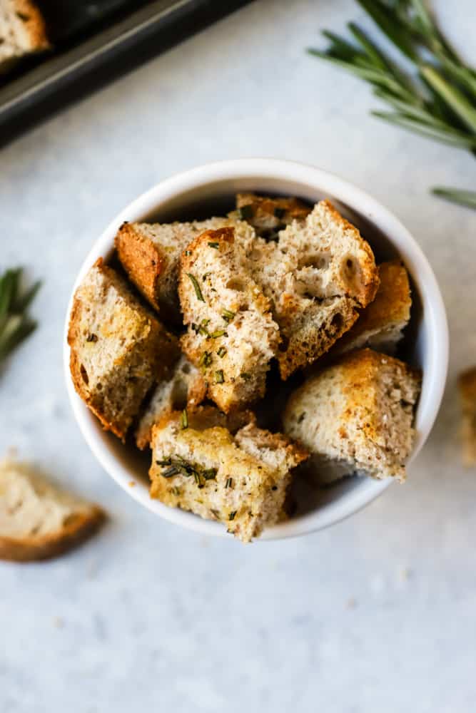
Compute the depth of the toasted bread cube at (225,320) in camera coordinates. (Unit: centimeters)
27.5
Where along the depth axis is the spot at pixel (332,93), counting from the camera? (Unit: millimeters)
356
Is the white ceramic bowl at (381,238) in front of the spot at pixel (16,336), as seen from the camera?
yes
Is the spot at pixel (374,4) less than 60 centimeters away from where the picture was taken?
yes
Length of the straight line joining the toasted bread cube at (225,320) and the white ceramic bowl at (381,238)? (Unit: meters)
0.046
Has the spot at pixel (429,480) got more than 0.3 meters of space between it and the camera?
yes
